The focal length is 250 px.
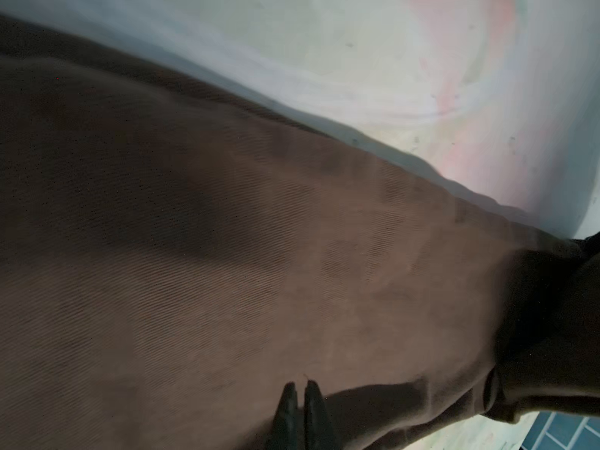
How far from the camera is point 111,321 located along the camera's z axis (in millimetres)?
102

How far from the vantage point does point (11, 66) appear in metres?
0.079

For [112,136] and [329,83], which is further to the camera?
[329,83]

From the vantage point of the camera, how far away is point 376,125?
0.150 meters

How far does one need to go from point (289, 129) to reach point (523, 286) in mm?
296

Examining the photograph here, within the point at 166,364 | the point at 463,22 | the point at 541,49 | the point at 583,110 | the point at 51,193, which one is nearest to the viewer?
the point at 51,193

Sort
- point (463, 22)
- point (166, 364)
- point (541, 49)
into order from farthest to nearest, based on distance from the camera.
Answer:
point (541, 49), point (463, 22), point (166, 364)

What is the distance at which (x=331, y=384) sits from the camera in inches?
6.70

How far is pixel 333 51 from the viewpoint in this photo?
5.04 inches

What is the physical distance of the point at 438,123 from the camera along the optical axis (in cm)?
17.2

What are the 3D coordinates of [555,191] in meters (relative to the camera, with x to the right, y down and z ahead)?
(0.278, -0.034, 0.277)

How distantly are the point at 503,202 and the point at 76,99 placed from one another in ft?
0.983

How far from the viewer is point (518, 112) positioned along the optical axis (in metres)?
0.209

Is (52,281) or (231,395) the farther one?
(231,395)

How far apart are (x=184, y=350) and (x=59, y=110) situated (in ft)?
0.323

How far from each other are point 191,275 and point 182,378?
0.049 metres

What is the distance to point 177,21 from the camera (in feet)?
0.323

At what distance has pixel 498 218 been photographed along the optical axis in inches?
8.48

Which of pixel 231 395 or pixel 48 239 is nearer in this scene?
pixel 48 239

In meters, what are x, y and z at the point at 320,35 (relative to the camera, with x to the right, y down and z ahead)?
(0.010, -0.082, 0.123)

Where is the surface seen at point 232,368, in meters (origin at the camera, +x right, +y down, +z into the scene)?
(-0.036, 0.071, 0.131)

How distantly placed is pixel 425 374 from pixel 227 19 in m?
0.266

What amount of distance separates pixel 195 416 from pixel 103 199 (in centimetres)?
10.7
